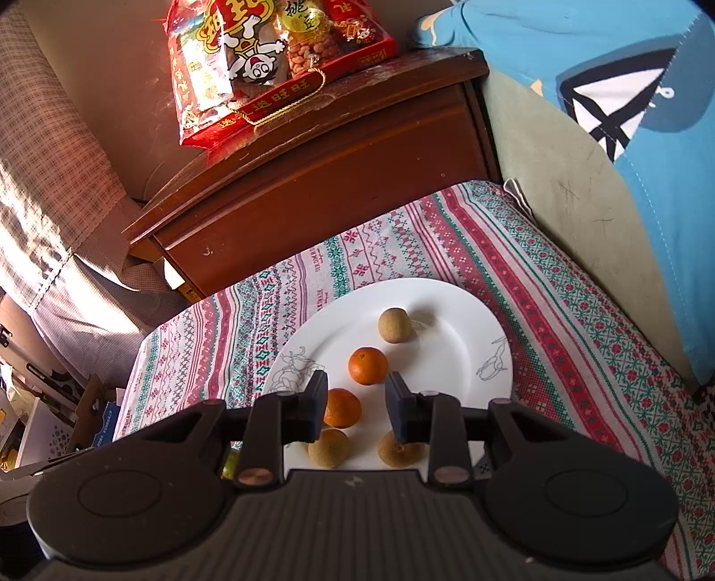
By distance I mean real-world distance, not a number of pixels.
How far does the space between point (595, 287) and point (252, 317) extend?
359 mm

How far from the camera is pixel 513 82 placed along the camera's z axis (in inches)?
8.71

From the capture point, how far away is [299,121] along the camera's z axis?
0.985 feet

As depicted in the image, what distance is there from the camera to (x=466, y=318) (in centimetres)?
24.7

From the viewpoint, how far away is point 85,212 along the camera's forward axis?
483 millimetres

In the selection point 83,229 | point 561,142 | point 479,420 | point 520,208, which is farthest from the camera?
point 83,229

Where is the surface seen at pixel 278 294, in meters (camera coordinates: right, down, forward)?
(-0.088, -0.007, 0.390)

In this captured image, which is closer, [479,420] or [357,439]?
[479,420]

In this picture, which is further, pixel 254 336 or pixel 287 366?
pixel 254 336

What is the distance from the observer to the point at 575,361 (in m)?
0.18

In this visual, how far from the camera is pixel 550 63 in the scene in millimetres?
150

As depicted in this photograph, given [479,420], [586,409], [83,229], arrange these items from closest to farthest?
[479,420], [586,409], [83,229]

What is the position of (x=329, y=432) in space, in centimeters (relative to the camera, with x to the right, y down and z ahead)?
(-1.6, 9.0, 21.4)

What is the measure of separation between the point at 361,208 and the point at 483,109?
19.3 centimetres

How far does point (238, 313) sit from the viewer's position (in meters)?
0.41

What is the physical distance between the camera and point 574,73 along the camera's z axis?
0.439 feet

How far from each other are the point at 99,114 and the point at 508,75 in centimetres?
90.9

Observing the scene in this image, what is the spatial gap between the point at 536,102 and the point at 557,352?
0.634 feet

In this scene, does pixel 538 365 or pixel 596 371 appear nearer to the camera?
pixel 596 371

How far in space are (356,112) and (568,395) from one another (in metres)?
0.31

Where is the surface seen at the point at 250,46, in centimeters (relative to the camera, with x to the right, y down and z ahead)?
(-15.7, -38.9, 38.4)

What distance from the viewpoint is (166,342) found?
0.44m

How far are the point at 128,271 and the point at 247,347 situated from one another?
39.2 centimetres
